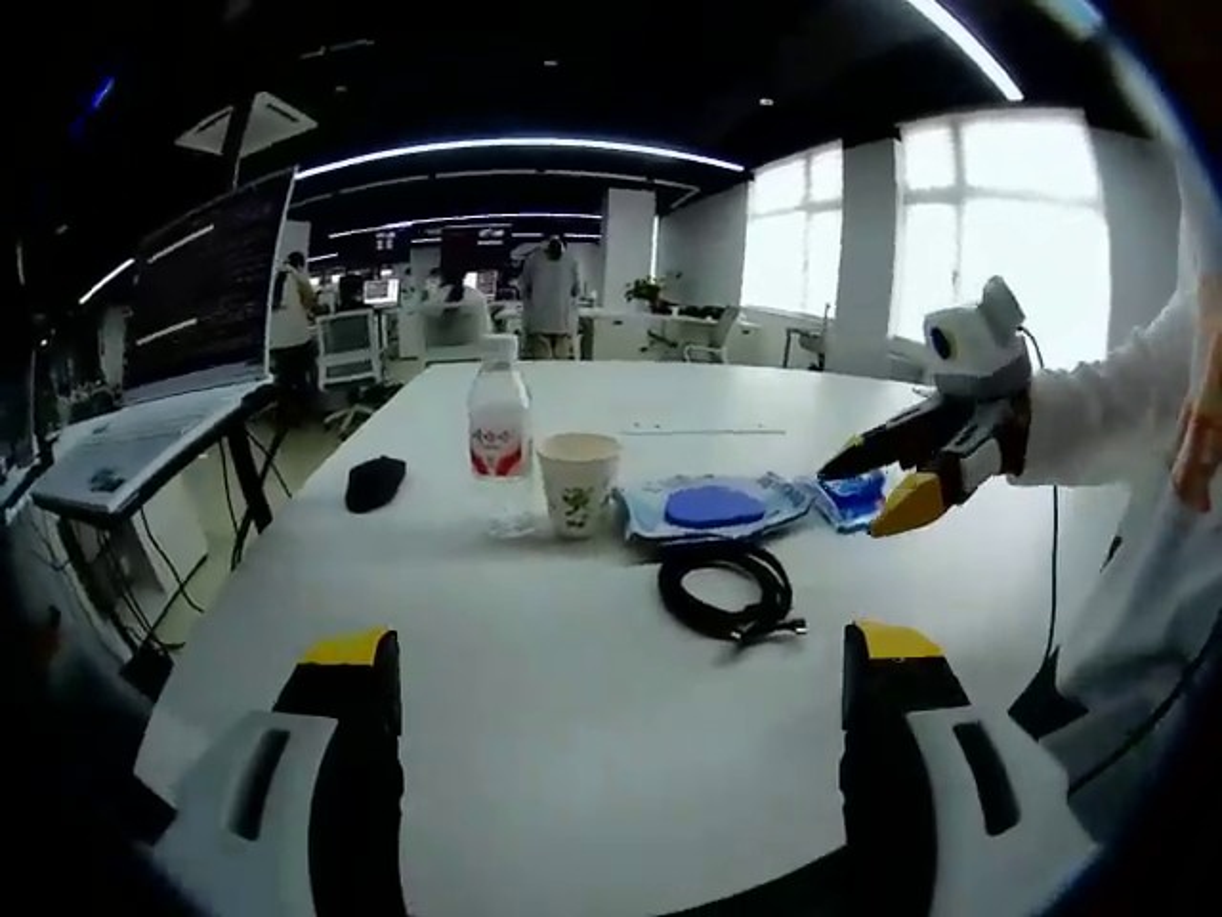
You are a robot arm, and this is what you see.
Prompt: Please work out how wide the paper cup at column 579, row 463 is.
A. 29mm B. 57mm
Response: B

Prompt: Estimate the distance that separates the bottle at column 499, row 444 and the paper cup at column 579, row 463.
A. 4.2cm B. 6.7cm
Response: B

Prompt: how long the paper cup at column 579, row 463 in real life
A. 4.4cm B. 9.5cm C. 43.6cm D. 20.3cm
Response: B

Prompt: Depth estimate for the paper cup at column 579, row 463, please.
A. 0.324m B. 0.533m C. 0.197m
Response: A

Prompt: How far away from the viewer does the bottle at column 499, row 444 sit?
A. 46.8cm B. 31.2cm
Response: B

